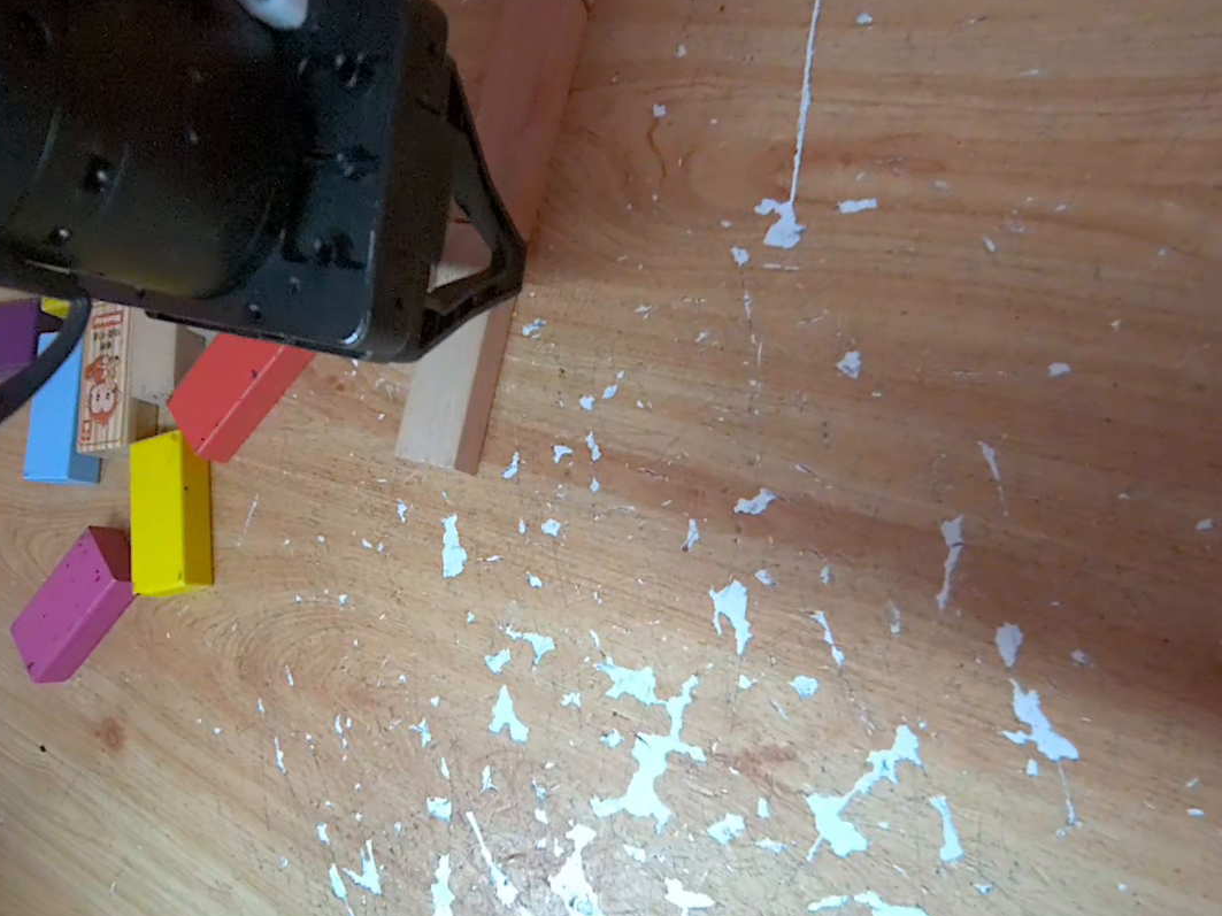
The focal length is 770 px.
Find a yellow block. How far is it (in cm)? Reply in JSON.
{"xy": [171, 480], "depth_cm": 30.1}
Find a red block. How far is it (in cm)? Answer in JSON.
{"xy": [240, 375], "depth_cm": 29.1}
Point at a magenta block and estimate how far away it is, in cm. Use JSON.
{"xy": [71, 615], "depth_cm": 31.5}
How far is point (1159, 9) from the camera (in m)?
0.197
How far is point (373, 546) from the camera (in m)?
0.277
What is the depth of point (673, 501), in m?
0.235
